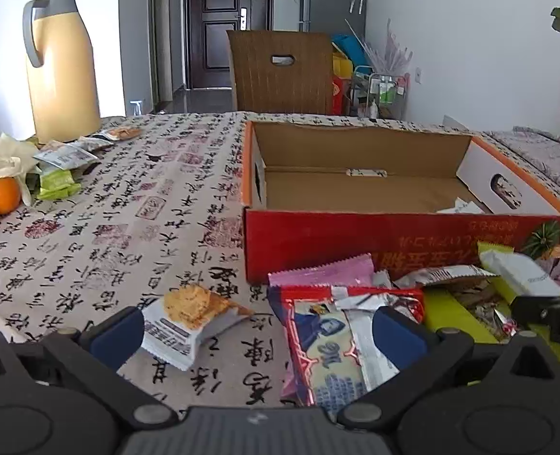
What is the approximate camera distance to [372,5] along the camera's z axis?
2.480m

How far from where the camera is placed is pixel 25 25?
41.2 cm

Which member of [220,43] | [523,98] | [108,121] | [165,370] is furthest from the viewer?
[220,43]

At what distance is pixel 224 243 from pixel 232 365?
0.453 ft

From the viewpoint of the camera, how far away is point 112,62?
2343mm

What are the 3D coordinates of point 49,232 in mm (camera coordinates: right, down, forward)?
(-246, 6, 328)

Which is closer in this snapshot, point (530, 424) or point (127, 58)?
point (530, 424)

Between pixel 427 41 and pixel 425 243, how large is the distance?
1875 millimetres

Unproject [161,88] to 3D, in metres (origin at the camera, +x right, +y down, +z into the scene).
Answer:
(-1.287, -1.532, 3.594)

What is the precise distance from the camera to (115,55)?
2321mm

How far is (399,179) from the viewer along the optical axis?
1.543ft

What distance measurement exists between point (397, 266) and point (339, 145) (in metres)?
0.224

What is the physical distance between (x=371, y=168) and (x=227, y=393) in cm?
36.8

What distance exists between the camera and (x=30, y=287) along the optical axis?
0.842 ft

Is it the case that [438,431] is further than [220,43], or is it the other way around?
[220,43]

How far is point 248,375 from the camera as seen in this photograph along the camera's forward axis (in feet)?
0.698

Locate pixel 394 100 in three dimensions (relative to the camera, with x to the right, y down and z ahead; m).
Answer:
(0.723, -0.785, 2.064)

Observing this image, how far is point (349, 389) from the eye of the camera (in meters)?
0.160

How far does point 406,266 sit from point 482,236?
7.3 centimetres

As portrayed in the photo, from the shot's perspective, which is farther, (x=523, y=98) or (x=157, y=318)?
(x=523, y=98)

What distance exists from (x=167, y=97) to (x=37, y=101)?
3.498 m

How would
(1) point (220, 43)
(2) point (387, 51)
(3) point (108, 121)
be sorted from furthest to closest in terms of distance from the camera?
(1) point (220, 43) → (2) point (387, 51) → (3) point (108, 121)

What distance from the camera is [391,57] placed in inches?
86.94
